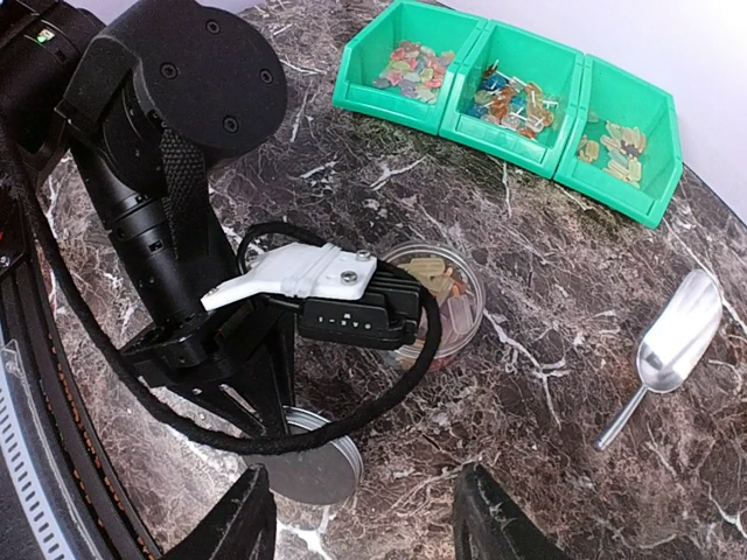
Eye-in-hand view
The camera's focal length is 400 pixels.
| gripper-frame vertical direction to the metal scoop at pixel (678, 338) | Down |
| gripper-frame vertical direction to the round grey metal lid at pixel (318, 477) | Down |
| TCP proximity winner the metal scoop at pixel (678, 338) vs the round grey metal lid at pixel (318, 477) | The round grey metal lid |
